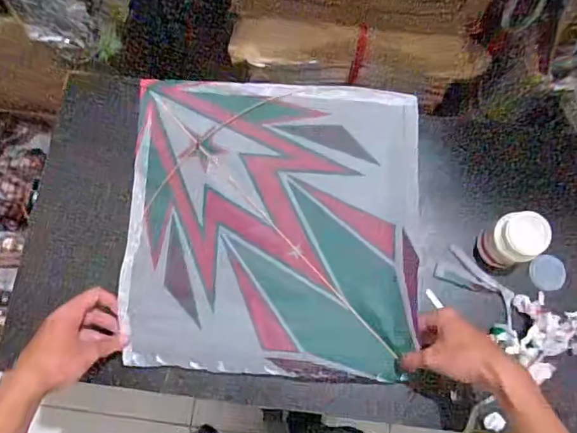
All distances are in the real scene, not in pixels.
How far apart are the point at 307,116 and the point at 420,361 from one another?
11.93 inches

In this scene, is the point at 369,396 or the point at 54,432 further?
the point at 54,432

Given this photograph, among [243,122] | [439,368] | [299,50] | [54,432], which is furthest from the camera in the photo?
[54,432]

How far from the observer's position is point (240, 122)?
0.583 metres

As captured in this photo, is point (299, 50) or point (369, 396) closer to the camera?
point (369, 396)

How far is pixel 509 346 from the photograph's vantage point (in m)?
0.591

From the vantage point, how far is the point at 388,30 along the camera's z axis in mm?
813

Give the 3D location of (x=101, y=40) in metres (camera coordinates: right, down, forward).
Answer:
(-0.296, -0.278, 0.796)

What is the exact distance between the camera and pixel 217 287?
59.3 cm

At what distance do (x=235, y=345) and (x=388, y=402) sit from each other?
19.9cm

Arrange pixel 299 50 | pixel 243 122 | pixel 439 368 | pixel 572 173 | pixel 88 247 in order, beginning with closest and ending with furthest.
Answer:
pixel 439 368 → pixel 243 122 → pixel 572 173 → pixel 299 50 → pixel 88 247

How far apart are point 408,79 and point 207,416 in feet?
3.069

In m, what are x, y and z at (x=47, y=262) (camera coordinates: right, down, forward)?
(-0.461, 0.088, 0.962)

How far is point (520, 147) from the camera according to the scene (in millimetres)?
787

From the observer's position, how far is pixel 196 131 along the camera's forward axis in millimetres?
575

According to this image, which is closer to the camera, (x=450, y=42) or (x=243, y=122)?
(x=243, y=122)

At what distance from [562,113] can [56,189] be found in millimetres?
871

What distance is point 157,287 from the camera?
58.4 cm

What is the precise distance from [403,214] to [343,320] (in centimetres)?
14.4

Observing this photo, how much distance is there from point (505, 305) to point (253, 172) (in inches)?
13.74

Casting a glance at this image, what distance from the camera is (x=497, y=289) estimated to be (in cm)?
62.3

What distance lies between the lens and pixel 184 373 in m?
0.593

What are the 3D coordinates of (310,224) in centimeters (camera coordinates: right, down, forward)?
(2.6, 1.0, 60.4)
